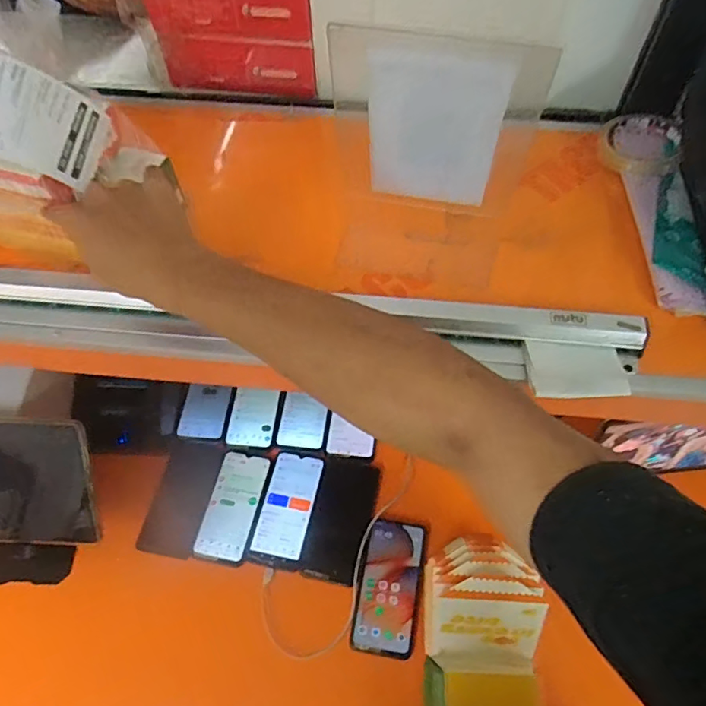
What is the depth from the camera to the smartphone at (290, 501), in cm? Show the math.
Edges: (299, 455), (271, 562)
Actual size across the line of sight: about 15.8 cm
Size in pixels = sqrt((299 - 271)^2 + (562 - 455)^2) = 111 px
Focal length: about 530 px
Depth = focal length * actual size / size in pixels = 530 * 15.8 / 111 = 75.4 cm
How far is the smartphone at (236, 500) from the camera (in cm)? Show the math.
Edges: (246, 454), (213, 561)
Actual size across the line of sight: about 15.9 cm
Size in pixels = sqrt((246 - 213)^2 + (561 - 454)^2) = 112 px
Depth = focal length * actual size / size in pixels = 530 * 15.9 / 112 = 75.2 cm
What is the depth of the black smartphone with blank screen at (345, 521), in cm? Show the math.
Edges: (358, 459), (325, 581)
Actual size across the line of sight: about 17.6 cm
Size in pixels = sqrt((358 - 325)^2 + (581 - 459)^2) = 126 px
Depth = focal length * actual size / size in pixels = 530 * 17.6 / 126 = 74.0 cm
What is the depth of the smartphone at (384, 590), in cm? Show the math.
Edges: (398, 522), (379, 655)
Actual size across the line of sight: about 17.8 cm
Size in pixels = sqrt((398 - 379)^2 + (655 - 522)^2) = 134 px
Depth = focal length * actual size / size in pixels = 530 * 17.8 / 134 = 70.4 cm
